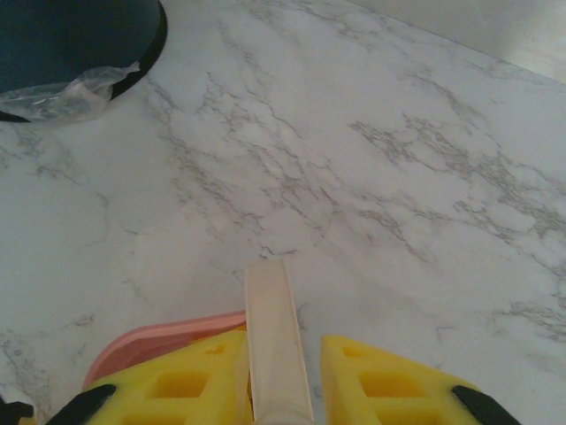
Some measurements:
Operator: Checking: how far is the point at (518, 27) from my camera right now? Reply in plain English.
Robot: I'd estimate 0.342 m.
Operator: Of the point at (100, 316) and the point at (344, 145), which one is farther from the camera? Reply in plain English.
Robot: The point at (344, 145) lies farther out.
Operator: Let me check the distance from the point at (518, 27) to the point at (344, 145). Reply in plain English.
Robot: The distance is about 0.217 m.
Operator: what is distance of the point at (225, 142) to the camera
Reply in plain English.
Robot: Close to 0.314 m.
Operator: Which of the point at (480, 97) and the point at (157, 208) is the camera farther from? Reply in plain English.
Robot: The point at (480, 97) sits farther back.
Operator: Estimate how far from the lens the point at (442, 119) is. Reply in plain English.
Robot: Roughly 0.335 m from the viewpoint.
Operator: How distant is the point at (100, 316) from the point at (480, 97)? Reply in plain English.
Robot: About 0.394 m.
